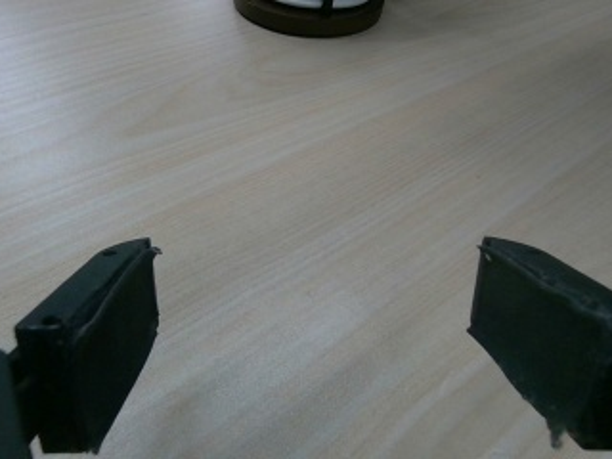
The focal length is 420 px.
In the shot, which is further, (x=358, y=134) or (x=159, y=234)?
(x=358, y=134)

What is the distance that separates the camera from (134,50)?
23.7 cm

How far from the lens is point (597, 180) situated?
0.203 meters

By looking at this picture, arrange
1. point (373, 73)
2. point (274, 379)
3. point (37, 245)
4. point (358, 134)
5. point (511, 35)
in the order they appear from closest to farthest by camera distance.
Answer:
1. point (274, 379)
2. point (37, 245)
3. point (358, 134)
4. point (373, 73)
5. point (511, 35)

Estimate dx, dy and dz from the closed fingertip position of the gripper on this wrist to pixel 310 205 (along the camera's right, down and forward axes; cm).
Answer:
(-0.2, -1.7, 5.7)

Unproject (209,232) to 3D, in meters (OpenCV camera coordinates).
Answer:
(-0.037, 0.001, 0.156)

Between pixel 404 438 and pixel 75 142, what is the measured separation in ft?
0.574

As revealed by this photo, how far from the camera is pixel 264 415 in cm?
11.5

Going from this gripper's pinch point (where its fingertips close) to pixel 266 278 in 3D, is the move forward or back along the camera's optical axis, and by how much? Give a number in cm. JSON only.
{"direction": "forward", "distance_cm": 3.1}

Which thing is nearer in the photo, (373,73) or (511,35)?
(373,73)

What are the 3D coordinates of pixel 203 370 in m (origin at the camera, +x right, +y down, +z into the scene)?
(-0.031, 0.042, 0.122)

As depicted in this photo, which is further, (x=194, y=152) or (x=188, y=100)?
(x=188, y=100)

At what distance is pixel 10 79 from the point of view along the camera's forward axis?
20.6cm

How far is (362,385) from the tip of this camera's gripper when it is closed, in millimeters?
42

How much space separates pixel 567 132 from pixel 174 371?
8.91 inches

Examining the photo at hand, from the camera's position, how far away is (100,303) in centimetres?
6.8

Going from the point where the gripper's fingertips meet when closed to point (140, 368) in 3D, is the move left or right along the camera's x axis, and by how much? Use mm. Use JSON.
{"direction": "left", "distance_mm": 38}

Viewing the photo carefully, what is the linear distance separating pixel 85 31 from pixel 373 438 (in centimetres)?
27.2

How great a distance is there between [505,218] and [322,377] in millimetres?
107

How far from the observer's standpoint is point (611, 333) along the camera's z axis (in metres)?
0.065

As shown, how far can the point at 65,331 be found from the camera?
59 millimetres

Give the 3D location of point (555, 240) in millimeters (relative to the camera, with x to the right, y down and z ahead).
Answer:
(101, 4, 174)

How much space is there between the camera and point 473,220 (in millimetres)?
176

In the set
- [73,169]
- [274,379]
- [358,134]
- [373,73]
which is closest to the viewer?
[274,379]

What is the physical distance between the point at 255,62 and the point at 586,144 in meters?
0.183

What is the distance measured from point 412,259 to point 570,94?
17.6cm

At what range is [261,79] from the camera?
0.752 feet
